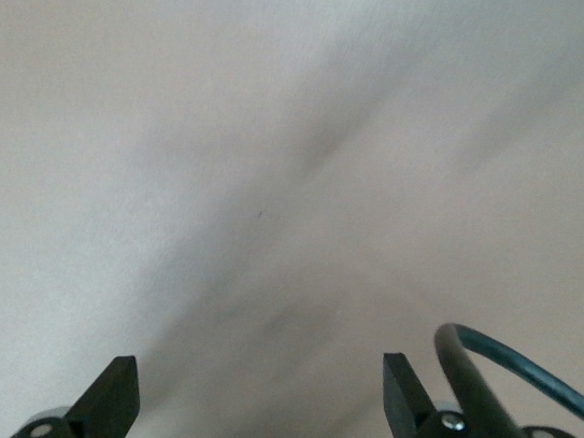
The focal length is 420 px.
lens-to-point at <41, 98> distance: 241 millimeters.
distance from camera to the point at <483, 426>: 98 millimeters.
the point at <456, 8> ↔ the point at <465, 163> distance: 86 millimeters.
